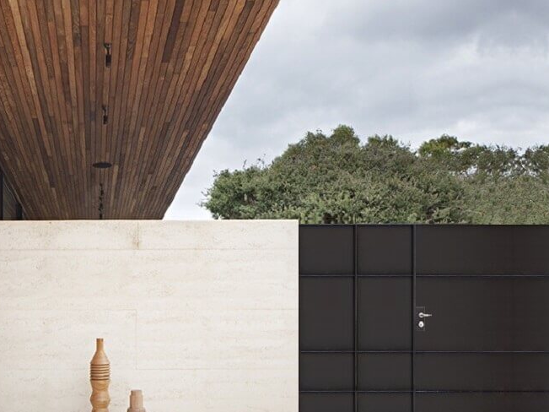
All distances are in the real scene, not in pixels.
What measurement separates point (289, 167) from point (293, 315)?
16.1 meters

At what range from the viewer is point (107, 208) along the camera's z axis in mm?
14504

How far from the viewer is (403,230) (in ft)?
25.7

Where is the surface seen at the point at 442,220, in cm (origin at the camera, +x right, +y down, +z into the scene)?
(431, 40, 2141)

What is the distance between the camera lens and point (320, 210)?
21244 mm

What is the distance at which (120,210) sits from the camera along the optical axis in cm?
1493

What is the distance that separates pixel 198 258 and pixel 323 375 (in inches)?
63.3

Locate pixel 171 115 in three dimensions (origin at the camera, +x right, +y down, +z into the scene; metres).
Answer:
(-1.09, -0.95, 8.43)

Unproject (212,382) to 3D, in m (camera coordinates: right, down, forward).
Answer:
(-0.58, 1.65, 7.41)

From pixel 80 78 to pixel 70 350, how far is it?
2487 mm

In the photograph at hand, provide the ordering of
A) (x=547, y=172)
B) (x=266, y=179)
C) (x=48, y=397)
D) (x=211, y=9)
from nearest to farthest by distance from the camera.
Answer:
(x=211, y=9) → (x=48, y=397) → (x=266, y=179) → (x=547, y=172)

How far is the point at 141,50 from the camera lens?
21.5 feet

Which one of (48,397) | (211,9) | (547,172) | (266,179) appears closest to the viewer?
(211,9)

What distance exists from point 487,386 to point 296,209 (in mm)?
14008

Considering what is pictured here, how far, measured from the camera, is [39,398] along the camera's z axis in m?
7.14

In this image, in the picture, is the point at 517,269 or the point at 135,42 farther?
the point at 517,269

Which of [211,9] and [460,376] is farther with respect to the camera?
[460,376]

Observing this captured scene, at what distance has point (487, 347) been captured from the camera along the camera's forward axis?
25.8 feet

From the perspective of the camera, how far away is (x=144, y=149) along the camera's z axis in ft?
32.9

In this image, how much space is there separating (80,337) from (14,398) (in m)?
0.82

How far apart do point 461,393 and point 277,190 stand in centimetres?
1532

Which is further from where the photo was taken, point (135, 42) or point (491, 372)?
point (491, 372)

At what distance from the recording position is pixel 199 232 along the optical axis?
24.5 ft
